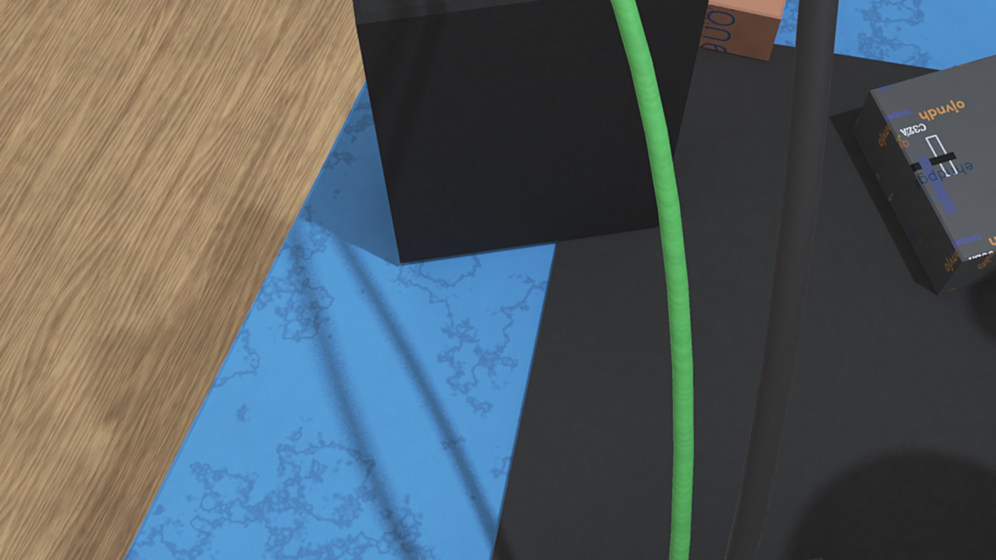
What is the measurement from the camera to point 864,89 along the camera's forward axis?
49.1 centimetres

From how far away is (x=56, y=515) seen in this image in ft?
4.03

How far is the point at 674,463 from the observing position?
0.951 ft

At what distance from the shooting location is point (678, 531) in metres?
0.30

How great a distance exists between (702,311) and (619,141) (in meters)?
0.08

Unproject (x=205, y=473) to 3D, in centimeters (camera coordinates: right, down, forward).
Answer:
(-10.1, 6.7, 43.0)

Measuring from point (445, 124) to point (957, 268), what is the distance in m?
0.19

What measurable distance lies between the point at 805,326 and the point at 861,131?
0.271 ft

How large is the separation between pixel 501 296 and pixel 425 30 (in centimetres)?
14.3

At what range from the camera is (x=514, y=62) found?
35.6 centimetres

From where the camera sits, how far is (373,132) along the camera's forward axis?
19.23 inches

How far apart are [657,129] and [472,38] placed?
10.0cm

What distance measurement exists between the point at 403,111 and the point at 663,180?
0.13 metres

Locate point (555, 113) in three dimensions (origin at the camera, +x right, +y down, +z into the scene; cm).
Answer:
(1.8, -5.1, 38.3)

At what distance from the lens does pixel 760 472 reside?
21.4 centimetres

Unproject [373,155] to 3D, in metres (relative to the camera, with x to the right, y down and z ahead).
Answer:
(-0.048, -0.049, 0.484)

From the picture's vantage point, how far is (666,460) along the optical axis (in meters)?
0.43

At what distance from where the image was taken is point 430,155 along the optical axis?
39.4cm
